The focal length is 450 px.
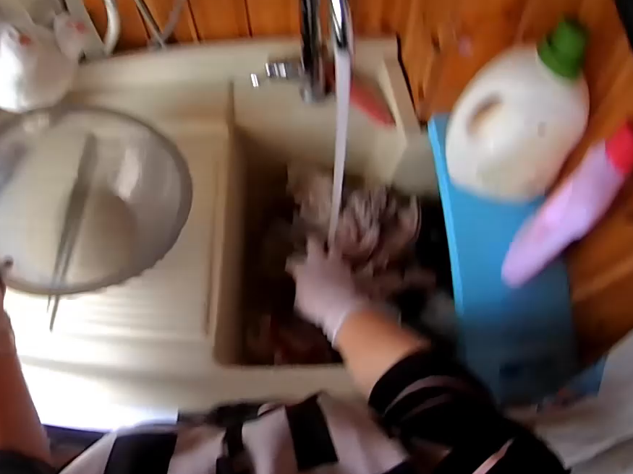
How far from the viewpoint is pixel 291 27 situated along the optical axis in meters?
0.714

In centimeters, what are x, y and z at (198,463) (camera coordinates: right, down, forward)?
(-6.1, 14.3, 24.4)

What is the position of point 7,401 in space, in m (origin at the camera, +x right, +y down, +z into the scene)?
(-0.288, 0.184, 0.347)

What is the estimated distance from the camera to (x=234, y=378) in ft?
1.698

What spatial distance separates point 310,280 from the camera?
62.3 cm

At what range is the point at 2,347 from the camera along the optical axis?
36.8 cm

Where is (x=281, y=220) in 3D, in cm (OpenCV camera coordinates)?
(-6.3, -2.9, 78.8)

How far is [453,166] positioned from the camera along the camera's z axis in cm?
58.6

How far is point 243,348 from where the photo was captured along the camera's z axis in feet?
2.405

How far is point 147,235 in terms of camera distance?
57.3cm

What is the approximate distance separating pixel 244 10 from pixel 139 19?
18.3cm

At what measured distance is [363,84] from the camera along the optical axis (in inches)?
30.85

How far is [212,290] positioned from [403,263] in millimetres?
330

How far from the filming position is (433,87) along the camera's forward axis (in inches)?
24.62

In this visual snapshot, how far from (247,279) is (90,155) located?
34.4 centimetres
